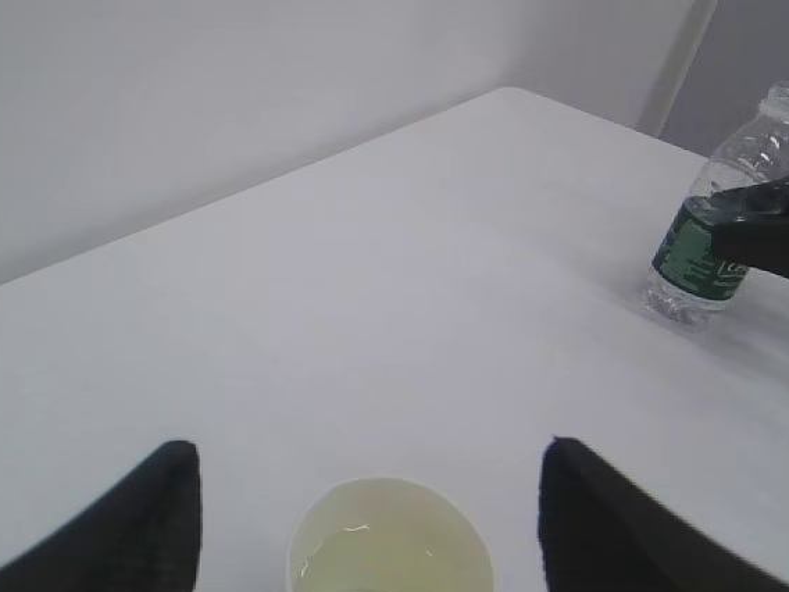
how much the gripper must go left-right, up-down and front-back for touching the paper cup at column 391, row 577? Measure in inches.
=> 0.4 in right, 5.2 in down and 4.9 in forward
In order to align with the bottle at column 749, row 181, should the arm translate left or right?
=> Right
How far does the bottle at column 749, row 181 lie from the point of view of this shot? Measure in inches.
=> 18.3 in
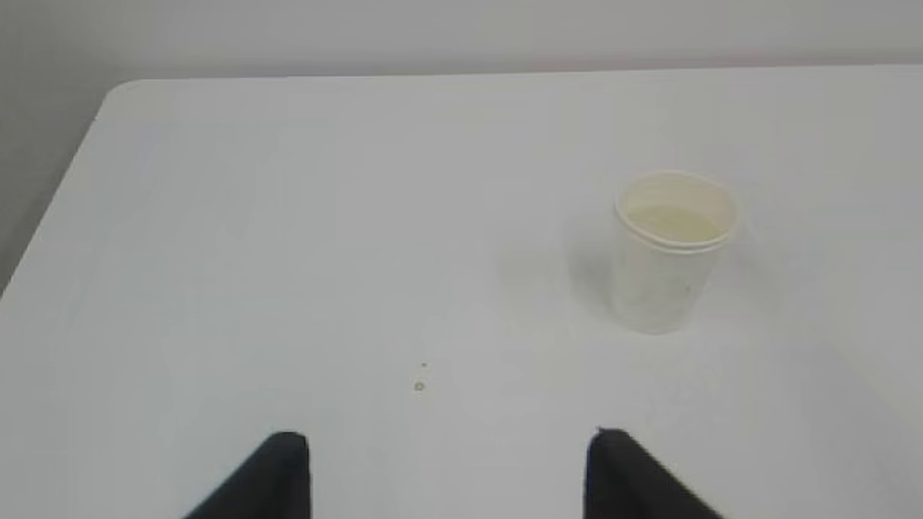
In order to align with the cup at column 676, row 215, should the arm translate left or right?
=> Right
How far does the cup at column 676, row 215 lie from the point of view of this shot? Measure in inches.
=> 19.6 in
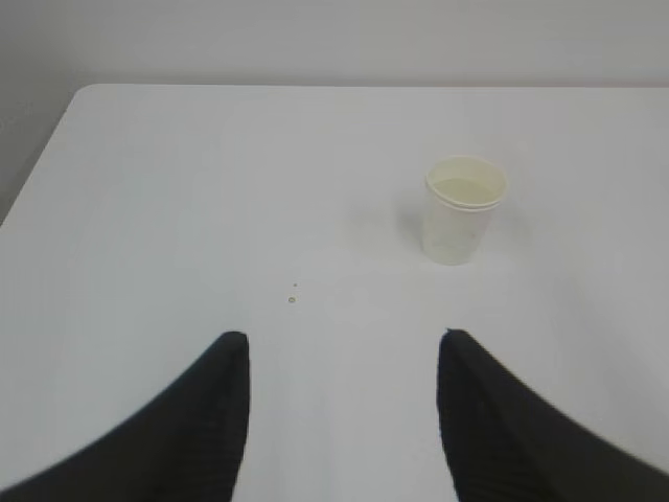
In order to align with the cup at column 465, row 185, should the arm translate left or right?
=> Right
How far does the cup at column 465, row 185 lie from the point of view of this shot? Measure in inches.
=> 19.8 in
